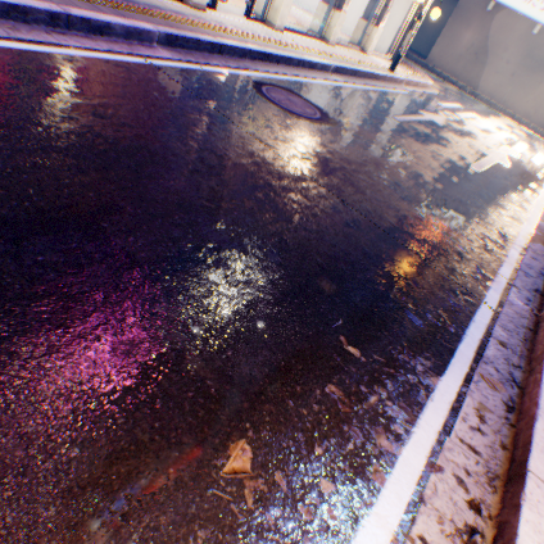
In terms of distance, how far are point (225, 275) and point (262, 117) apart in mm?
3736

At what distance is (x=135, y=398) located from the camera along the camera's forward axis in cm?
185

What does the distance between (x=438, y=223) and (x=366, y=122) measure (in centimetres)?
364

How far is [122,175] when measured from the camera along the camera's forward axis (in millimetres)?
3342

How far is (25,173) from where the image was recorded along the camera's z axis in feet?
9.41

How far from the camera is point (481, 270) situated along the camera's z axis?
483cm

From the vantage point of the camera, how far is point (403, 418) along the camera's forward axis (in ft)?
7.94

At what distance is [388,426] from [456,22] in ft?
93.7

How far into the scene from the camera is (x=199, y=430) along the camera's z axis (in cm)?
185

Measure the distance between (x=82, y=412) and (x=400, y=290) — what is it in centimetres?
281

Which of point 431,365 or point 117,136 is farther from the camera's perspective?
point 117,136

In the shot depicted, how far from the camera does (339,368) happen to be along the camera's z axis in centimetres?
255

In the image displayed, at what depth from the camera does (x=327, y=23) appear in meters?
12.9

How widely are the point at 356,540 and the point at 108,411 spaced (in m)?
1.25

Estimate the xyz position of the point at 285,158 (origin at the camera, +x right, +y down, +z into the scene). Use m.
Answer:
(0.16, -1.31, 5.07)

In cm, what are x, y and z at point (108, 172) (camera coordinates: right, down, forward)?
(-126, -74, 329)

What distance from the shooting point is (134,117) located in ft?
14.0

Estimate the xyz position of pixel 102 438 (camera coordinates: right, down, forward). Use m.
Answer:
(-0.71, 0.70, 1.65)

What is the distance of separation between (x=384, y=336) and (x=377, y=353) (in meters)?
0.23

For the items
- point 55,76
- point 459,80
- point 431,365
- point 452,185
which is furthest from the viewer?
point 459,80

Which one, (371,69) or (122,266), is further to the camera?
(371,69)

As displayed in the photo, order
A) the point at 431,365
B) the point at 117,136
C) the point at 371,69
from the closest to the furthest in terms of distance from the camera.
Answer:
the point at 431,365, the point at 117,136, the point at 371,69

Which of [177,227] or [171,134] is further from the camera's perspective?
[171,134]
